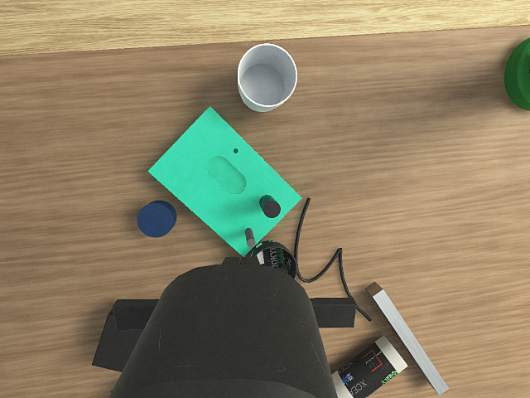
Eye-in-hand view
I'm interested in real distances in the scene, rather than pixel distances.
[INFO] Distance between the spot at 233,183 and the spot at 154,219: 9.5 centimetres
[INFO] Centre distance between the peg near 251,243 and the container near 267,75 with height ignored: 16.3 centimetres
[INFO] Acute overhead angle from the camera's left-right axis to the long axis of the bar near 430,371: 55 deg
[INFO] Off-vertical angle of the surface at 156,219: 90 deg
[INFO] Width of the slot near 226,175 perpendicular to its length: 2.6 centimetres
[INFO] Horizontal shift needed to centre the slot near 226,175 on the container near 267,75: 10.5 centimetres
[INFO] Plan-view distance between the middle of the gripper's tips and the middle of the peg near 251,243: 2.6 centimetres
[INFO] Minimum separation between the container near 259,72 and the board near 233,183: 2.9 centimetres
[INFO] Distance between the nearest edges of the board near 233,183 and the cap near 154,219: 1.5 centimetres
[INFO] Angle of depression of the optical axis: 79 deg
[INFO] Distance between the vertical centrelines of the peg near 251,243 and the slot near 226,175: 6.9 centimetres
